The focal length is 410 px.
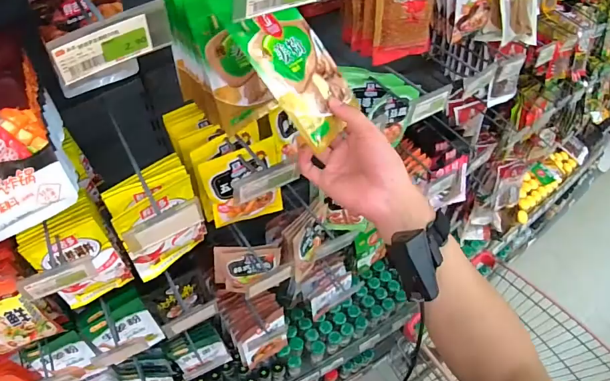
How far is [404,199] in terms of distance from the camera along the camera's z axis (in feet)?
1.34

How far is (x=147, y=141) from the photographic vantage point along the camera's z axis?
77.3 cm

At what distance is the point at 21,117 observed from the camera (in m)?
0.33

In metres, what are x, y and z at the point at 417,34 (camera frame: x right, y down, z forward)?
(0.192, -0.248, 0.616)

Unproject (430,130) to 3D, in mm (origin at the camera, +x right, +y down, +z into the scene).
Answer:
(314, -147, 976)

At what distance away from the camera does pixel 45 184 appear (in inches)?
14.87

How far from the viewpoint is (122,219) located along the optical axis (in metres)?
0.50

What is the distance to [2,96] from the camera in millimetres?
305

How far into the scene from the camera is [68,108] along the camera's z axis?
0.59 m

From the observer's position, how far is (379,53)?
0.62 metres

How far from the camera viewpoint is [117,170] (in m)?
0.72

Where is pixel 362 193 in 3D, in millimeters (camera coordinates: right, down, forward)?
(58, 2, 416)
